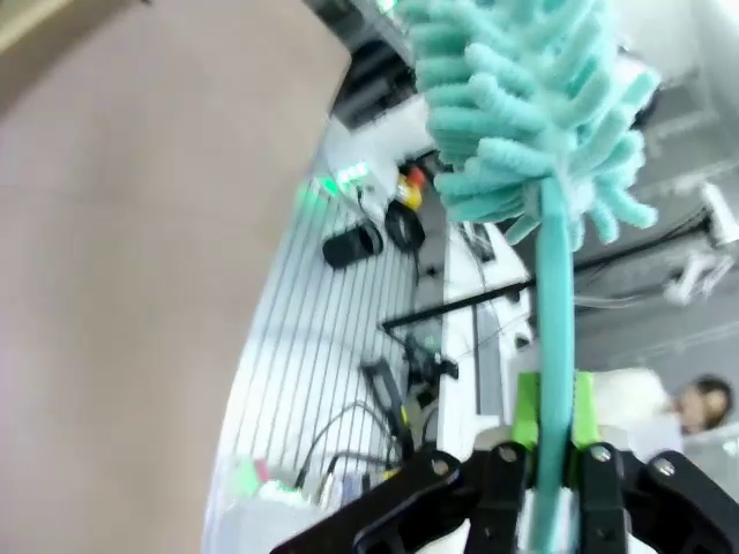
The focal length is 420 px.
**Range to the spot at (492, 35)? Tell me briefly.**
Somewhere near 12.7cm.

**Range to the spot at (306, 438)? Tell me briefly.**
Somewhere near 75.0cm.

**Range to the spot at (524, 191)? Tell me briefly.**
Somewhere near 13.4cm.

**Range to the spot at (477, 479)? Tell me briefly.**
Somewhere near 10.4cm.

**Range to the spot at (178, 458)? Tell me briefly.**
Somewhere near 39.3cm.

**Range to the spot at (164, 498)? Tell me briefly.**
Somewhere near 35.8cm.

